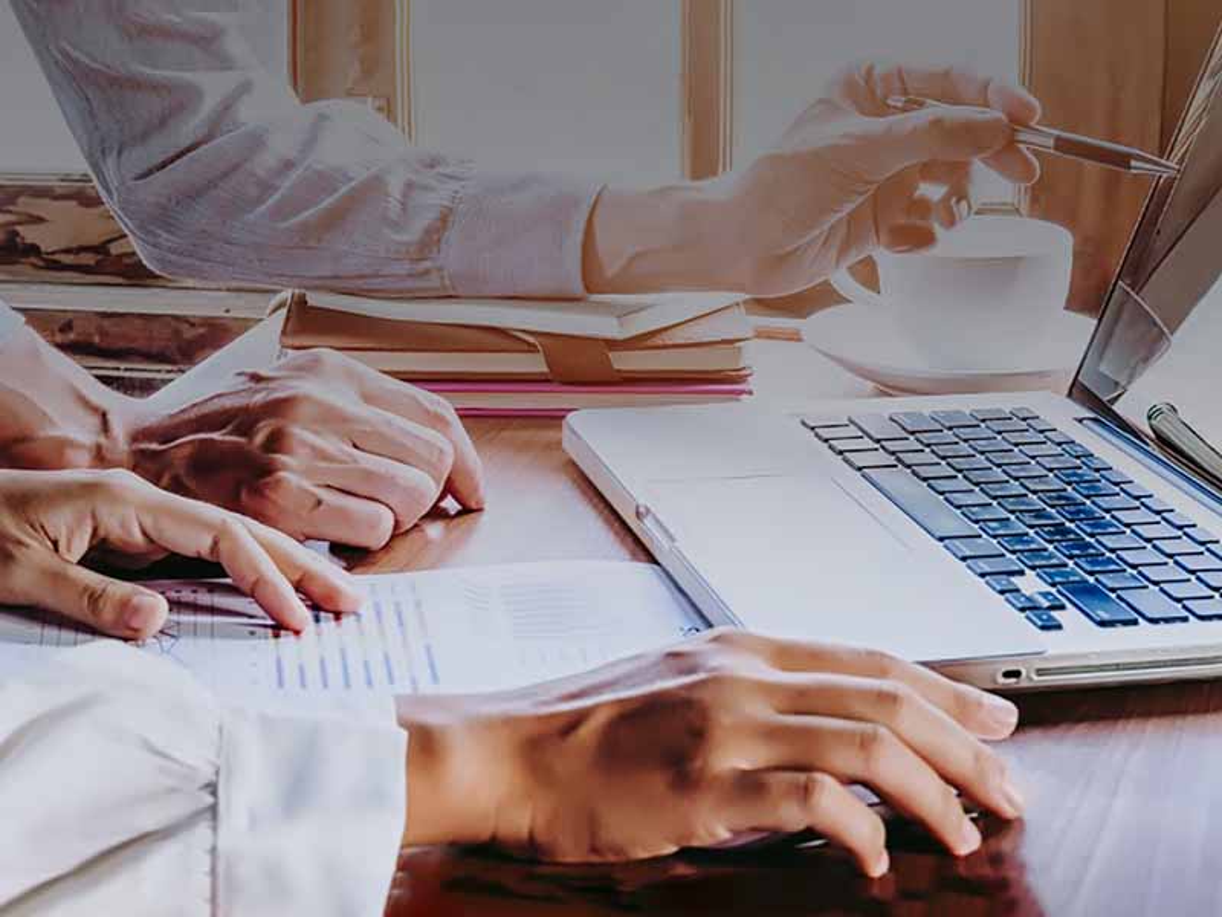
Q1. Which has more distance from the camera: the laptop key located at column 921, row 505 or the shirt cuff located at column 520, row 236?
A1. It's the shirt cuff.

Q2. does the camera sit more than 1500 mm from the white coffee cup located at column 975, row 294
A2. No

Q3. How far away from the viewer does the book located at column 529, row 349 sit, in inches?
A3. It's about 46 in away.

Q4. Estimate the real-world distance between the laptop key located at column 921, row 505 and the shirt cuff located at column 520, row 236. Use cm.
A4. Approximately 30 cm.

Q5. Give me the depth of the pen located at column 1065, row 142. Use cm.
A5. Roughly 116 cm from the viewpoint.

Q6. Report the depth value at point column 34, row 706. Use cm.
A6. It's about 77 cm away.

